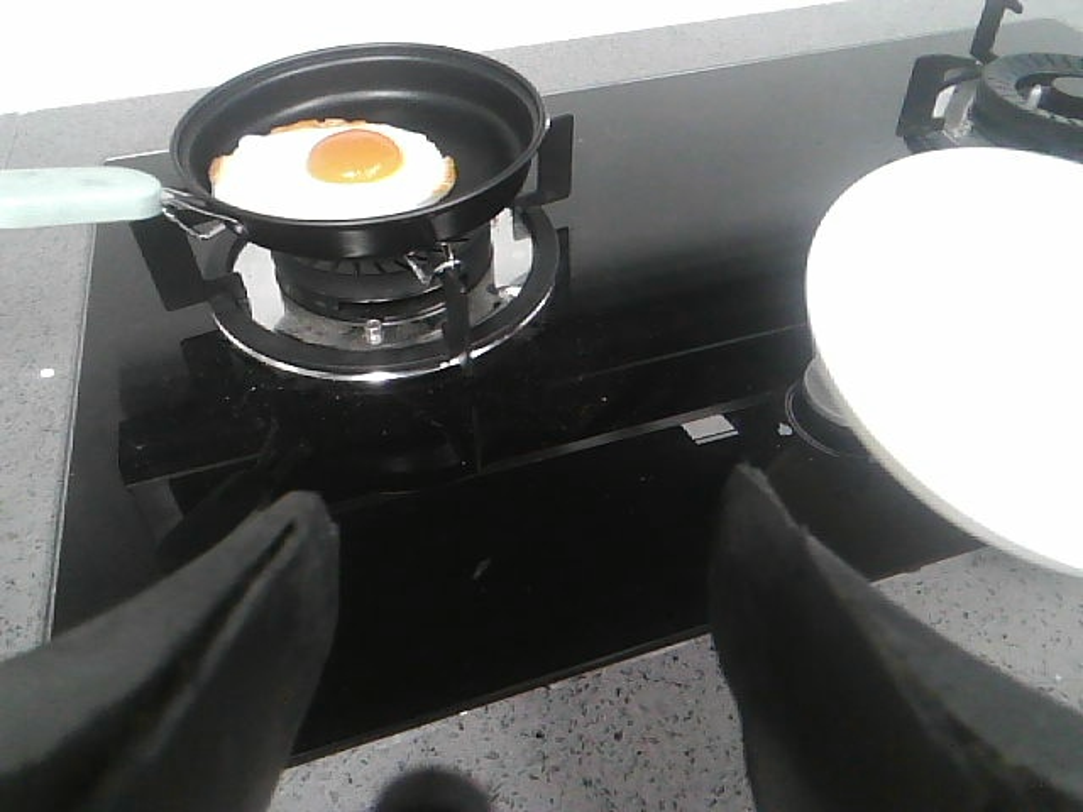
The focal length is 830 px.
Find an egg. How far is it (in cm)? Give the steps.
Pixel: (329, 168)
Edges: (210, 169), (454, 169)
Apparent size = 454 - 210 = 244 px
Real size ≈ 10.8 cm
Distance = focal length × real size / apparent size = 830 × 10.8 / 244 = 36.7 cm
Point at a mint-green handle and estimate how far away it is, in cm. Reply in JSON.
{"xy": [88, 193], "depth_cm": 29.2}
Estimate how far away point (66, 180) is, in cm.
29.6
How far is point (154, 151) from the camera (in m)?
0.537
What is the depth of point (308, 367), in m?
0.370
